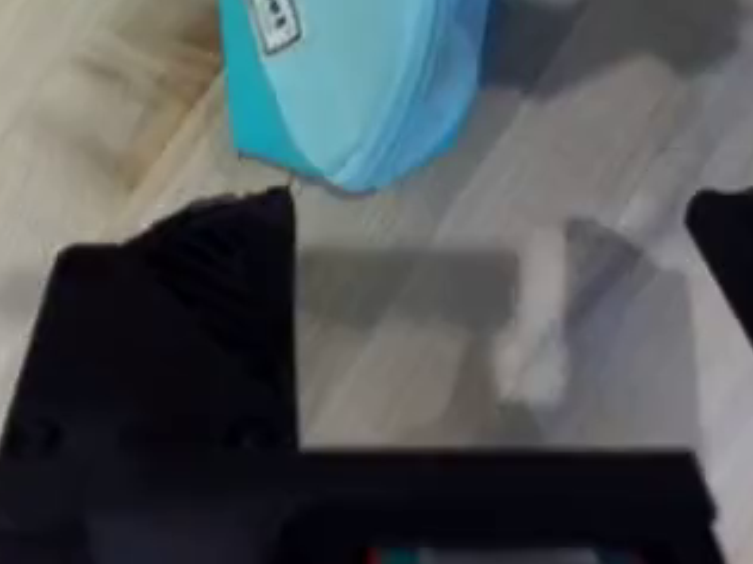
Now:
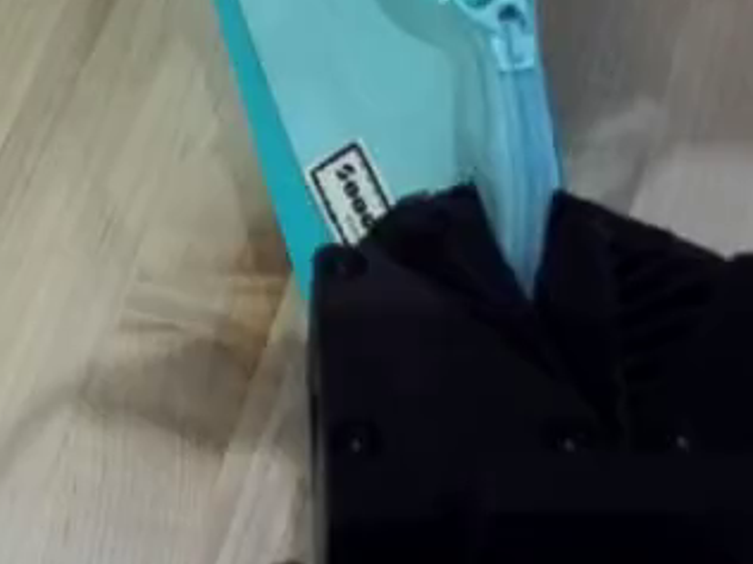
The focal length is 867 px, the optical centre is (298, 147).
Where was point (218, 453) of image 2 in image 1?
[128, 188]
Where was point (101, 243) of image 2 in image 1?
out of view
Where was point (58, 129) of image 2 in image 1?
out of view
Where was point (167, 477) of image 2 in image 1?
[80, 196]
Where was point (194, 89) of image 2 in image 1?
out of view
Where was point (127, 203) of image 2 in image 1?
out of view
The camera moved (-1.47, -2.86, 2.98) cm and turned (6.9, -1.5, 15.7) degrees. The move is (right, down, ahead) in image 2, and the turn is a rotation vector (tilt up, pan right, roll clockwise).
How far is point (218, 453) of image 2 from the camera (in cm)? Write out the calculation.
In image 1: (128, 188)
Lens distortion: small
Corrected for the turn = (128, 188) rotated by (-6.9, 1.5, -15.7) degrees = (181, 334)
Shift in y = 334 - 453 = -119 px
Pixels from centre = 334 - 147 = 187 px
Depth = (focal length * move down - pixels from centre * move ahead) / shift = (867 * (-2.86) - 187 * 2.98) / (-119) = (-2479.62 - 557.26) / (-119) = -3036.88 / (-119) = 25.5 cm
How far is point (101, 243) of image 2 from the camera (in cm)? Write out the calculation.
In image 1: out of view, so can't triangulate
Estimated depth: about 27.5 cm
